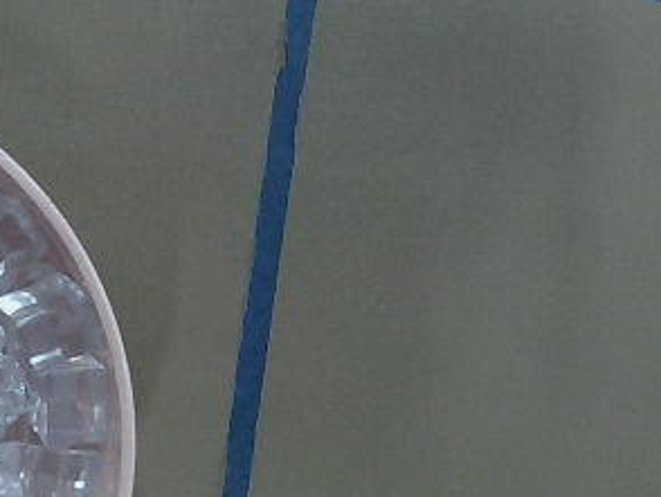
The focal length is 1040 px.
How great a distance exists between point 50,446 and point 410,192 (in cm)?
15.1

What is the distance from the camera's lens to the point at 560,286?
0.372m

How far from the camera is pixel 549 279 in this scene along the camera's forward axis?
372mm

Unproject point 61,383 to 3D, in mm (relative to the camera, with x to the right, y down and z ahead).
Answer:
(-81, 41, 306)

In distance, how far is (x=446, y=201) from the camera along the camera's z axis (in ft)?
1.214

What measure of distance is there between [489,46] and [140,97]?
0.403 ft

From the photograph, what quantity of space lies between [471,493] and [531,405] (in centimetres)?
3.7

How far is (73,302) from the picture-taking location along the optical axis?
30.2 cm

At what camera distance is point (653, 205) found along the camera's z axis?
14.80 inches

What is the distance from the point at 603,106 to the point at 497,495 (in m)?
0.141

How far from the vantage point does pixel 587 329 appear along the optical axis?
14.68 inches

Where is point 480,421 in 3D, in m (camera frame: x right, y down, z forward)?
(0.052, 0.061, 0.369)

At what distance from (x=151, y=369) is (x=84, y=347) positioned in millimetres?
59

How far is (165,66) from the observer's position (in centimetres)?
36.4

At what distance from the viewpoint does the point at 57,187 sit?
0.360 metres

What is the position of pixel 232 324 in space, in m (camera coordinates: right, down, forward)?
(-0.034, 0.027, 0.363)

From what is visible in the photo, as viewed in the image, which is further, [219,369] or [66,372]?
[219,369]

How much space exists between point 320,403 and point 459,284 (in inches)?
2.53

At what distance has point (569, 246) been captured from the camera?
0.373 metres
